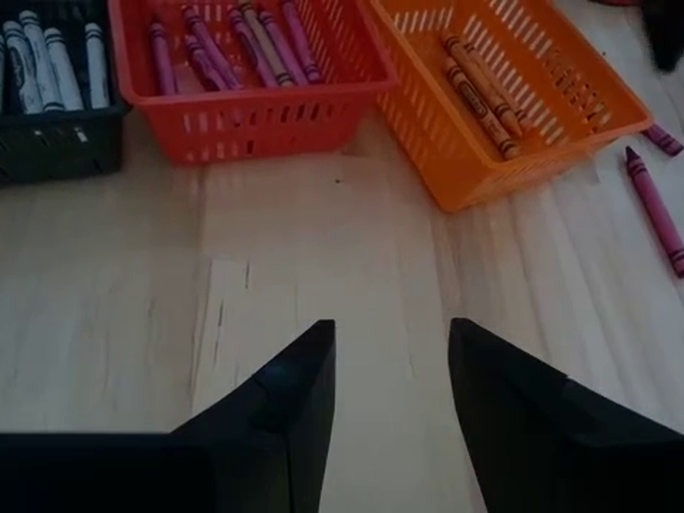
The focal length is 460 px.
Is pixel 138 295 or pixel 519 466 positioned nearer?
pixel 519 466

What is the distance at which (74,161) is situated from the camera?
20.0cm

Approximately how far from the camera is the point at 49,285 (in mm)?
189

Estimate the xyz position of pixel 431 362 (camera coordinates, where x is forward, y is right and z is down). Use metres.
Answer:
(0.205, 0.040, 0.048)

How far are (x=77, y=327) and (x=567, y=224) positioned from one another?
0.25 m

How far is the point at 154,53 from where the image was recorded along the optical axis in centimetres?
24.3

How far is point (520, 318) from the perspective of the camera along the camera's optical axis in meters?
0.23

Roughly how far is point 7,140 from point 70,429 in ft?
0.37

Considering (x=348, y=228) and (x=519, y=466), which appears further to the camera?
(x=348, y=228)

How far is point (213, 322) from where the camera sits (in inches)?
7.69

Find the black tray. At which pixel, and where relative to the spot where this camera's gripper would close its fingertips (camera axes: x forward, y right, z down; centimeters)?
(3, 86), offset (11.5, -17.7, -10.1)

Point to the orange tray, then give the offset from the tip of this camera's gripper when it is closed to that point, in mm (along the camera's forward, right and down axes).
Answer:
(516,77), offset (180, 99, -133)

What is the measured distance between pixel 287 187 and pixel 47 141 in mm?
103

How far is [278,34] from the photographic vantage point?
0.27 m

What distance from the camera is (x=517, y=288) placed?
233mm

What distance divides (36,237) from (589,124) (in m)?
0.28

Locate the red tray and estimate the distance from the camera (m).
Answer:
(252, 64), 0.263 m

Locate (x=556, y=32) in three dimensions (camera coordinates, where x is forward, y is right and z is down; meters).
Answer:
(0.262, 0.125, -0.130)

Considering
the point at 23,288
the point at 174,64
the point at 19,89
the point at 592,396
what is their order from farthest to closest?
1. the point at 174,64
2. the point at 19,89
3. the point at 23,288
4. the point at 592,396

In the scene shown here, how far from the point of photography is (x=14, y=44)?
0.766 feet
